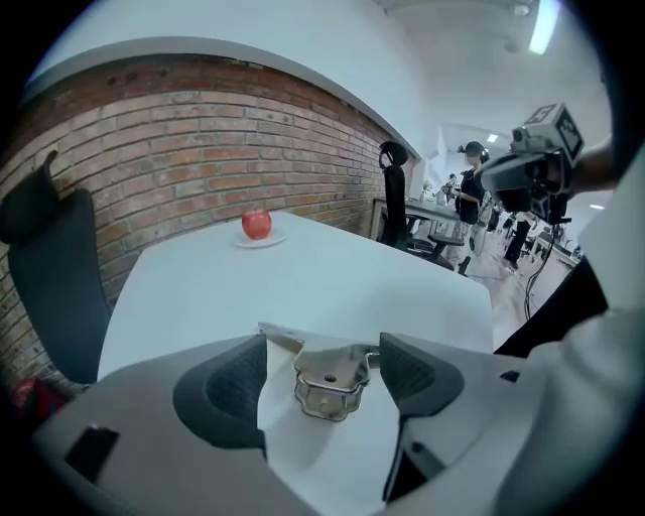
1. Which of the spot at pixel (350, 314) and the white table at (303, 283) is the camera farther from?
The white table at (303, 283)
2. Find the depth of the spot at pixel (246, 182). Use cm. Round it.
58 centimeters
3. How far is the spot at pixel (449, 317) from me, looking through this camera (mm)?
180 millimeters
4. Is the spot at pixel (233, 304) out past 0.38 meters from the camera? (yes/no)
No
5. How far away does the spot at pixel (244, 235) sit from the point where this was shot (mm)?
418 millimeters
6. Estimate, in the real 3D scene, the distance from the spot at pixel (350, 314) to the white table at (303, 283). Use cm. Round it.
9 centimeters
